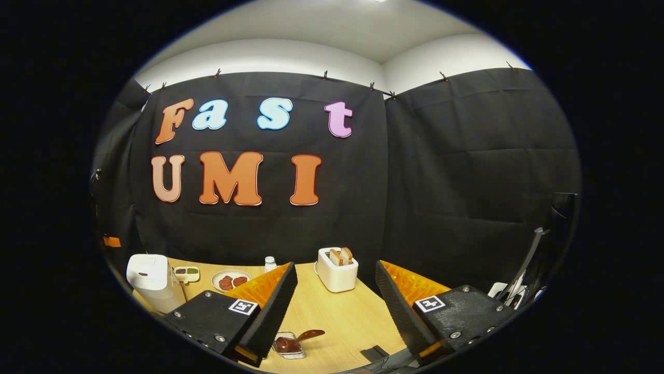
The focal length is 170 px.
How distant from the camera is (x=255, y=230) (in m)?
0.817

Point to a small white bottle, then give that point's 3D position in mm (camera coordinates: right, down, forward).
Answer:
[270, 264], at (-238, 315, 540)

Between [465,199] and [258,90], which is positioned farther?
[258,90]

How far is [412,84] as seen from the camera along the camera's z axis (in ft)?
3.426

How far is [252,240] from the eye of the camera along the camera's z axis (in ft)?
2.663

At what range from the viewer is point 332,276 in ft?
1.800

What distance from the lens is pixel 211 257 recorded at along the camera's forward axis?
28.22 inches

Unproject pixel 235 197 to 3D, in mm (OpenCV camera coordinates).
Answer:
(-513, 38, 765)

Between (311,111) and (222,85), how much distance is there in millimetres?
651

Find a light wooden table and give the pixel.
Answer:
[332, 321]

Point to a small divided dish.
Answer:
(187,274)

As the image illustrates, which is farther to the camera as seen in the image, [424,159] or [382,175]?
[382,175]

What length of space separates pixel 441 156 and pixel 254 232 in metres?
1.099

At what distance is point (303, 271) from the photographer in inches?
29.18

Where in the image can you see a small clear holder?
(296,355)

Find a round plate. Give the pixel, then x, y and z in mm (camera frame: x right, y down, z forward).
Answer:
(231, 280), at (-465, 464, 547)

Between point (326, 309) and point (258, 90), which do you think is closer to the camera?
point (326, 309)

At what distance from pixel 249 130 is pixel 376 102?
893mm

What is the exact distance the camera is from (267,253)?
847 mm

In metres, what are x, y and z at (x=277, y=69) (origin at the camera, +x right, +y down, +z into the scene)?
(-0.406, -1.009, 0.856)

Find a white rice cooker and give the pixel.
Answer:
[151,280]

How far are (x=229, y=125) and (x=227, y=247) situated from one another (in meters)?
0.770

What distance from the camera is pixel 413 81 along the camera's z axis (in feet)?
3.374
